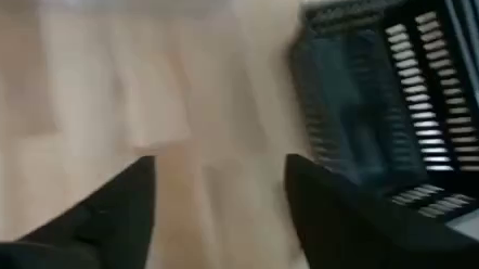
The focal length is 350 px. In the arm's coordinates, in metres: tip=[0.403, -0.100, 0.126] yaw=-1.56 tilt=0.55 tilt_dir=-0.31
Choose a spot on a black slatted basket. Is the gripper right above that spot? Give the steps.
Black slatted basket: pixel (397, 135)
Where the gripper would land: (168, 166)
Offset right in the image ≈ 0.178 m
Offset up in the image ≈ 0.024 m
Image right, in the arm's axes = (cos(yaw), sin(yaw)) = (cos(-1.56), sin(-1.56)) = (0.011, -1.000)
Image up, in the arm's axes = (-sin(yaw), cos(yaw)) = (1.000, 0.011)
Move = offset right × image right + offset up × image up = 0.178 × (0.011, -1.000) + 0.024 × (1.000, 0.011) = (0.026, -0.178) m
New position = tip + move = (0.403, -0.100) + (0.026, -0.178) = (0.429, -0.278) m
Distance to move = √(0.026² + (-0.178)²) = 0.180 m
Lined up (within 0.02 m)? 0.180 ≥ 0.02, so no
